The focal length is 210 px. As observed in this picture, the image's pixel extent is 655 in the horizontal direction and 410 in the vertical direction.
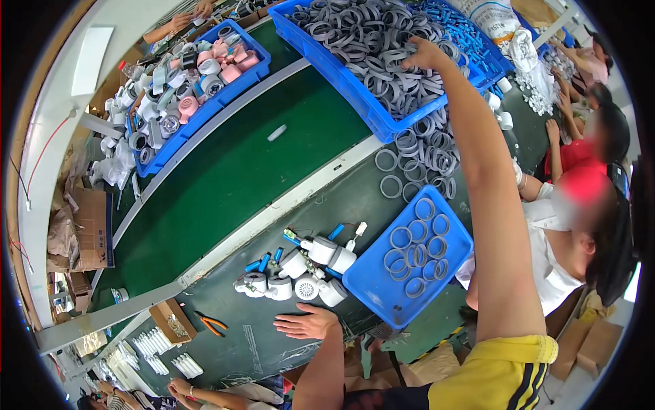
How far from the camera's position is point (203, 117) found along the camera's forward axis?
1.699 feet

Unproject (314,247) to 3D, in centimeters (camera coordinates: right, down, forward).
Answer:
(-3.0, 9.0, 48.6)

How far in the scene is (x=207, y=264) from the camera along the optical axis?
0.534 meters

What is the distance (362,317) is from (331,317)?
3.65 inches

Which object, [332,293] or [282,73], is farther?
[282,73]

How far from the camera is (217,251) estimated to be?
53.9 centimetres

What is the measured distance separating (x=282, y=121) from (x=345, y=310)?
0.544 meters

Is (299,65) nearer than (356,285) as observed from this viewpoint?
No

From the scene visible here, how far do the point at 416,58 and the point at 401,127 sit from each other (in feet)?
0.540

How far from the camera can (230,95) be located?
0.517m

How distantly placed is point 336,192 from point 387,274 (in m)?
0.249

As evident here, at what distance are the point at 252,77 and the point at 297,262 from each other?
537 millimetres

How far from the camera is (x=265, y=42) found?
0.581 meters

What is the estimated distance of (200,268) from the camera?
537 mm

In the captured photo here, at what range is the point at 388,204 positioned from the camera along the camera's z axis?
0.533 metres

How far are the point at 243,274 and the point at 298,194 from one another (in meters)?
0.266

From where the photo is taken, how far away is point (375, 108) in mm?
425

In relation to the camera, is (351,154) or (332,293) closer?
(332,293)

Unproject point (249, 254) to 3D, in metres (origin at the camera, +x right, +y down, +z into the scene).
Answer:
(-0.209, 0.123, 0.528)

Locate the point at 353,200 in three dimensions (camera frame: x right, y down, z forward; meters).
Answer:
(0.068, -0.022, 0.532)

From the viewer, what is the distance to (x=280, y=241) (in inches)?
21.13
